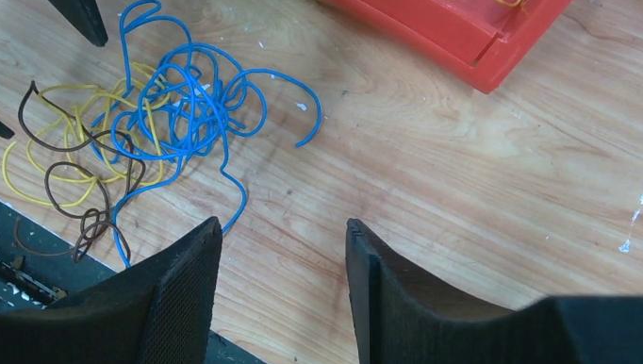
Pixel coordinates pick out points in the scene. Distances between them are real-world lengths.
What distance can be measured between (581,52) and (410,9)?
10.8 centimetres

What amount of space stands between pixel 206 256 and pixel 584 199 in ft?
0.674

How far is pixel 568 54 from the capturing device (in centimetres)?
23.3

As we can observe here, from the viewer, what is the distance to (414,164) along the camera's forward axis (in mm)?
231

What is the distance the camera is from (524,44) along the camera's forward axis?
0.601ft

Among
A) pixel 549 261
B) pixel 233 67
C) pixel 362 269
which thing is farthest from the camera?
pixel 233 67

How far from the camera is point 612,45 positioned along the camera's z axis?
232mm

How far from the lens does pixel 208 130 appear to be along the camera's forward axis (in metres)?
0.234

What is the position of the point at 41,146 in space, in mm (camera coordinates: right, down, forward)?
(-176, -22, 244)

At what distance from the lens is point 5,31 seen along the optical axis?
0.831ft

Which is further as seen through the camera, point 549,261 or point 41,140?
point 41,140

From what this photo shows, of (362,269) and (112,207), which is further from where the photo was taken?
(112,207)

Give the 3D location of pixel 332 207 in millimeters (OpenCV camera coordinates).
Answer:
(6, 15, 230)

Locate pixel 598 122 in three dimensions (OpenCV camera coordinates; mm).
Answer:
(152, -33, 228)

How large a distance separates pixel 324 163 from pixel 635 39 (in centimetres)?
18.6

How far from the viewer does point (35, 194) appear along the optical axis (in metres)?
0.241

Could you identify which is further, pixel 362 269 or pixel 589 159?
pixel 589 159

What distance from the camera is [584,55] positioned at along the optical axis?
0.762ft

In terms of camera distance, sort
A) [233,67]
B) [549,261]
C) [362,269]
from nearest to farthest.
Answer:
[362,269], [549,261], [233,67]

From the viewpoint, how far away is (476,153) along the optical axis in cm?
23.0

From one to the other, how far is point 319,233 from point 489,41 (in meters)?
0.130

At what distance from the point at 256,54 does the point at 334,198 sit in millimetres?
99

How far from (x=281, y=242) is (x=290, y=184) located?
34mm
